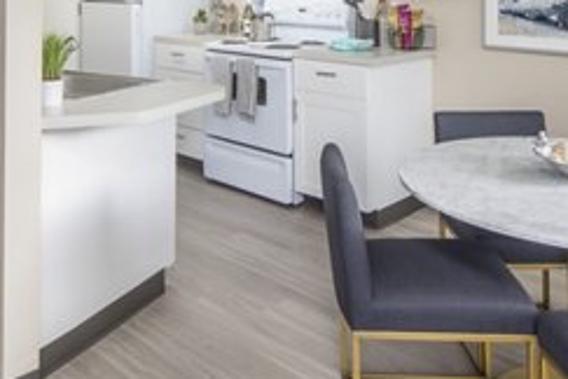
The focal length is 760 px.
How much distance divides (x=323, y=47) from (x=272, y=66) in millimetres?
396

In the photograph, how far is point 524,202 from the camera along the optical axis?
83.7 inches

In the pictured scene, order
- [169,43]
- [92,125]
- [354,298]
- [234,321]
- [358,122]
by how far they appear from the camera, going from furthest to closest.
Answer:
[169,43]
[358,122]
[234,321]
[92,125]
[354,298]

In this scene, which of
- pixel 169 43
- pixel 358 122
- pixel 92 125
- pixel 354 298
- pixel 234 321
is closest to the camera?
pixel 354 298

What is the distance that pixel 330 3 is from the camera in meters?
5.15

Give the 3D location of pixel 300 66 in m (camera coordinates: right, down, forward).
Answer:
(0.09, -0.74, 4.52)

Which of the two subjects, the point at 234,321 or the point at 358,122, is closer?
the point at 234,321

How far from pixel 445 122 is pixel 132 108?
4.29 feet

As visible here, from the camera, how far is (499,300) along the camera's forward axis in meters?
2.17

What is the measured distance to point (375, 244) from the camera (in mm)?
2561

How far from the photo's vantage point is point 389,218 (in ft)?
14.9

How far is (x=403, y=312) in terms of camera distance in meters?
2.15

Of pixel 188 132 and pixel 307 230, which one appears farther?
pixel 188 132

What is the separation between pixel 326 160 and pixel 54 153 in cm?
99

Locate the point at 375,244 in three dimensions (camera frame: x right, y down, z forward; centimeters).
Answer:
(30, 18, 256)

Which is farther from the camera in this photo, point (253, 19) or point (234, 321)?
point (253, 19)

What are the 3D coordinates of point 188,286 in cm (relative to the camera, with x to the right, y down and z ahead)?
(-44, 44, 349)

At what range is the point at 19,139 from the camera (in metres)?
2.37

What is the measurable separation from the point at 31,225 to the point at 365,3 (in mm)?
3147

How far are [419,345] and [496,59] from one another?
6.69 feet

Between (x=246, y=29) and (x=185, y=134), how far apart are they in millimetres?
914

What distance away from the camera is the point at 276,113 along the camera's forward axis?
466 cm

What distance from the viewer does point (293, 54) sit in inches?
180
